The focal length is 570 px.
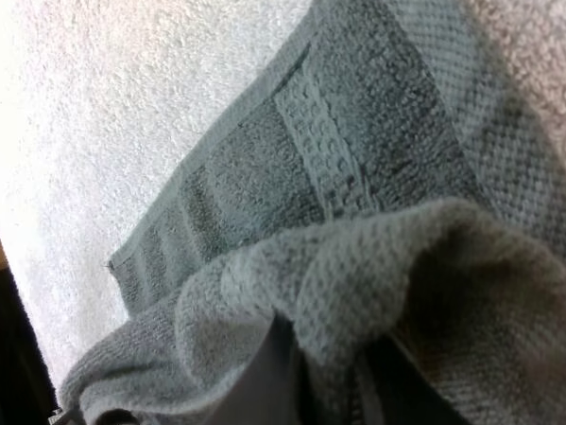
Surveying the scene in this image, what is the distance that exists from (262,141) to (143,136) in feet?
0.309

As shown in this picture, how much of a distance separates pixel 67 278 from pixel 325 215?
12.51 inches

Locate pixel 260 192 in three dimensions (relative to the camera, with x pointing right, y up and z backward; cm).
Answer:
(-0.8, 0.7, -20.4)

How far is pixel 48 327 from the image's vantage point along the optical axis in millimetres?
537

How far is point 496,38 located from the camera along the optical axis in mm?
125

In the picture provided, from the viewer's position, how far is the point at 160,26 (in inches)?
9.13

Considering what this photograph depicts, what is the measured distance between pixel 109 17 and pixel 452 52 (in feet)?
0.601

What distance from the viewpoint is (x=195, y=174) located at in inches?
9.39

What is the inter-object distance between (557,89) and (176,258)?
192mm

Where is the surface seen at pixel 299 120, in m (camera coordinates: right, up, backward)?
(0.005, 0.029, -0.180)

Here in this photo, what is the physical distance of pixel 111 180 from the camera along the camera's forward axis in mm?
317

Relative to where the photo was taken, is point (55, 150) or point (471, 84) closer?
point (471, 84)

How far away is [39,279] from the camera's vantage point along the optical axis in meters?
0.511

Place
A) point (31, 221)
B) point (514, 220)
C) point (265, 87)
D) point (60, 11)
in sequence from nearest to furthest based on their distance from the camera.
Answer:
point (514, 220) < point (265, 87) < point (60, 11) < point (31, 221)

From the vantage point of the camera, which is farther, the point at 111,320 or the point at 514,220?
the point at 111,320

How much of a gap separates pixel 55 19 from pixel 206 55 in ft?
0.492

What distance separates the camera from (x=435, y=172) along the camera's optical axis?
0.147 m

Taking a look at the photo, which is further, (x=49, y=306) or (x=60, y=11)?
(x=49, y=306)

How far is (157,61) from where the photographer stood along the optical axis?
0.790 ft

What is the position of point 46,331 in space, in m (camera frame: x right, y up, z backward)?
(-0.222, -0.112, -0.549)

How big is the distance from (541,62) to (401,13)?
0.039m

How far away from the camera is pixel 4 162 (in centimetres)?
49.1

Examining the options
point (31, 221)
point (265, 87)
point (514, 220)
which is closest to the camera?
point (514, 220)
